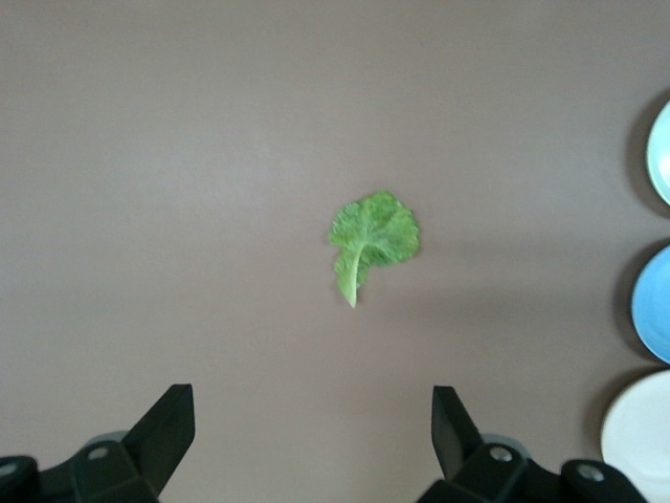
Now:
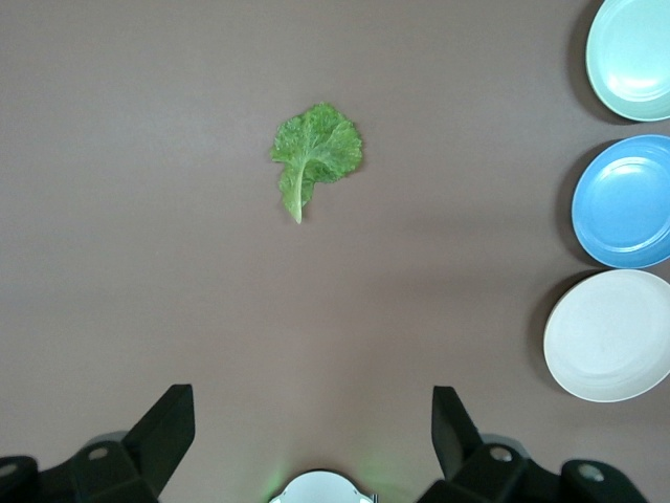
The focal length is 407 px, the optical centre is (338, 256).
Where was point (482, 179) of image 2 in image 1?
[537, 269]
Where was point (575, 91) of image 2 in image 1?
[634, 187]
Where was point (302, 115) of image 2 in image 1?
[360, 201]
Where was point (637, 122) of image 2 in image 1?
out of view
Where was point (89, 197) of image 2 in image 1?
[148, 270]
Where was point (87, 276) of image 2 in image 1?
[138, 345]
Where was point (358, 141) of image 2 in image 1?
[415, 229]
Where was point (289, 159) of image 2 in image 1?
[346, 243]
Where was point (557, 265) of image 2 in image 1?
[615, 359]
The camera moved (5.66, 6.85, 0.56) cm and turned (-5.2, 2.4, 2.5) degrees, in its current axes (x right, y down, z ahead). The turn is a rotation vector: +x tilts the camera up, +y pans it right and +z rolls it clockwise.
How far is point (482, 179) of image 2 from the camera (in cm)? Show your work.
Match in image 1: (537, 269)
Lens distortion: small
With the camera's turn undone = (537, 269) rotated by (5.2, -2.4, -2.5) degrees = (516, 224)
Parallax in y = 224 - 179 = 45 px
Pixels from centre = 224 - 256 = -32 px
Depth = (focal length · move down - pixels from centre · move ahead) / parallax = (407 · 6.85 - (-32) · 0.56) / 45 = (2787.95 - (-17.92)) / 45 = 2805.87 / 45 = 62.4 cm
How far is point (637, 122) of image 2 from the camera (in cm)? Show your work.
Match in image 1: out of view, so can't triangulate
Depth by eye ≈ 59.4 cm
